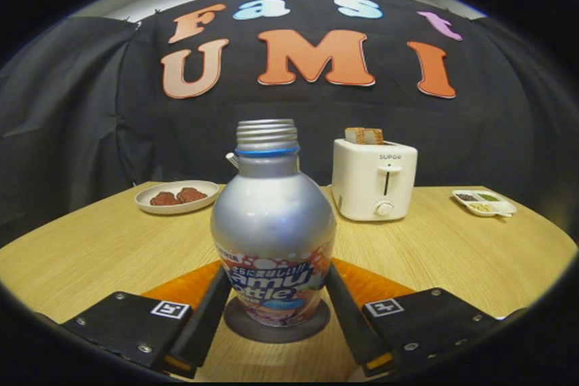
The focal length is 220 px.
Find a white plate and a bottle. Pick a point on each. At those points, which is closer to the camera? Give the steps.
White plate: at (207, 187), depth ≈ 58.9 cm
Bottle: at (273, 212), depth ≈ 9.4 cm
Compare the depths: 9.4 < 58.9
Closer to the camera: bottle
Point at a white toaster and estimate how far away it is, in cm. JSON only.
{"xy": [374, 167], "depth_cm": 35.6}
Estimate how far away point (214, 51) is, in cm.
71.8
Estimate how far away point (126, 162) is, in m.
0.971
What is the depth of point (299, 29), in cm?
60.1
